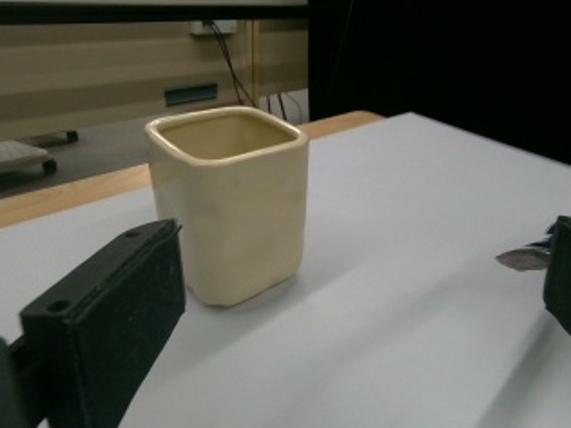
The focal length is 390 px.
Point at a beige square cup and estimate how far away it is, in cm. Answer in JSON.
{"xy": [241, 216], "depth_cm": 22.2}
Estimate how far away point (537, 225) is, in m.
0.378
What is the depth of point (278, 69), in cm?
167.7
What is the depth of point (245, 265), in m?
0.243
